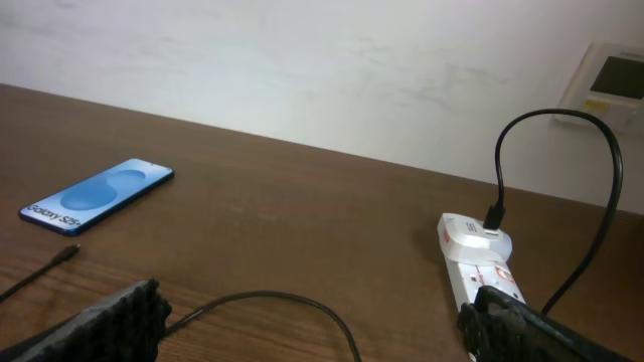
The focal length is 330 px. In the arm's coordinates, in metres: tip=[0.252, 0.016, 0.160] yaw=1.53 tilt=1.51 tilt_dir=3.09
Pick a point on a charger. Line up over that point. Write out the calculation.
Charger: at (262, 294)
Spot straight below the gripper: below the image
Gap right in the image ≈ -0.030 m
Gap up in the image ≈ 0.152 m
Image right, in the arm's axes = (cos(yaw), sin(yaw)) = (cos(1.53), sin(1.53)) = (0.041, 0.999)
Image up, in the arm's axes = (-sin(yaw), cos(yaw)) = (-0.999, 0.041)
Move = gap right × image right + gap up × image up = -0.030 × (0.041, 0.999) + 0.152 × (-0.999, 0.041) = (-0.153, -0.024) m
Goal = tip + move = (0.252, 0.016) + (-0.153, -0.024) = (0.099, -0.008) m
Distance to move = √((-0.153)² + (-0.024)²) = 0.155 m
Already lined up (within 0.02 m)? 0.155 ≥ 0.02, so no
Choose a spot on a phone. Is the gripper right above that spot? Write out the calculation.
Phone: at (97, 196)
Spot straight below the gripper: below the image
Gap right in the image ≈ -0.243 m
Gap up in the image ≈ 0.258 m
Image right, in the arm's axes = (cos(yaw), sin(yaw)) = (cos(1.53), sin(1.53)) = (0.041, 0.999)
Image up, in the arm's axes = (-sin(yaw), cos(yaw)) = (-0.999, 0.041)
Move = gap right × image right + gap up × image up = -0.243 × (0.041, 0.999) + 0.258 × (-0.999, 0.041) = (-0.268, -0.232) m
Goal = tip + move = (0.252, 0.016) + (-0.268, -0.232) = (-0.016, -0.216) m
Distance to move = √((-0.268)² + (-0.232)²) = 0.354 m
Lined up (within 0.02 m)? 0.354 ≥ 0.02, so no
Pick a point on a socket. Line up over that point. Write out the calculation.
Socket: at (481, 255)
Spot straight below the gripper: below the image
Gap right in the image ≈ 0.193 m
Gap up in the image ≈ 0.200 m
Image right, in the arm's axes = (cos(yaw), sin(yaw)) = (cos(1.53), sin(1.53)) = (0.041, 0.999)
Image up, in the arm's axes = (-sin(yaw), cos(yaw)) = (-0.999, 0.041)
Move = gap right × image right + gap up × image up = 0.193 × (0.041, 0.999) + 0.200 × (-0.999, 0.041) = (-0.192, 0.201) m
Goal = tip + move = (0.252, 0.016) + (-0.192, 0.201) = (0.060, 0.217) m
Distance to move = √((-0.192)² + 0.201²) = 0.278 m
Already lined up (within 0.02 m)? 0.278 ≥ 0.02, so no
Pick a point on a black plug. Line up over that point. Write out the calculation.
Black plug: at (494, 217)
Spot straight below the gripper: below the image
Gap right in the image ≈ 0.206 m
Gap up in the image ≈ 0.228 m
Image right, in the arm's axes = (cos(yaw), sin(yaw)) = (cos(1.53), sin(1.53)) = (0.041, 0.999)
Image up, in the arm's axes = (-sin(yaw), cos(yaw)) = (-0.999, 0.041)
Move = gap right × image right + gap up × image up = 0.206 × (0.041, 0.999) + 0.228 × (-0.999, 0.041) = (-0.219, 0.215) m
Goal = tip + move = (0.252, 0.016) + (-0.219, 0.215) = (0.033, 0.231) m
Distance to move = √((-0.219)² + 0.215²) = 0.307 m
Already lined up (within 0.02 m)? 0.307 ≥ 0.02, so no
